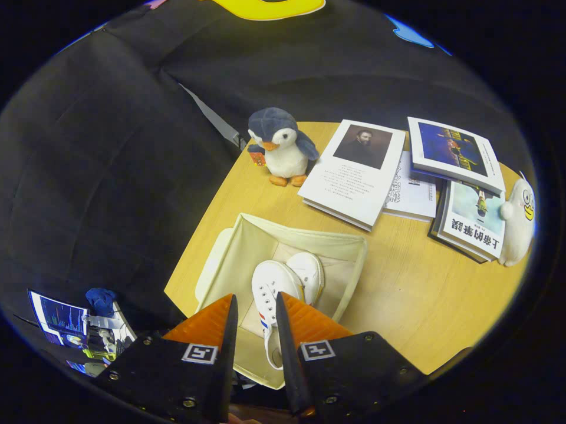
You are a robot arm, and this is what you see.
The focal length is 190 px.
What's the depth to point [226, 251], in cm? around 27.9 cm
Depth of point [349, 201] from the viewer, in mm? around 335 mm
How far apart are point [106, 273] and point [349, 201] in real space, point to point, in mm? around 1043 mm
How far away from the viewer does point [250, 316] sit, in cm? around 36.0 cm
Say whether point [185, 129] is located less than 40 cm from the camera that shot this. no
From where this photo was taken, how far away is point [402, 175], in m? around 0.351 m
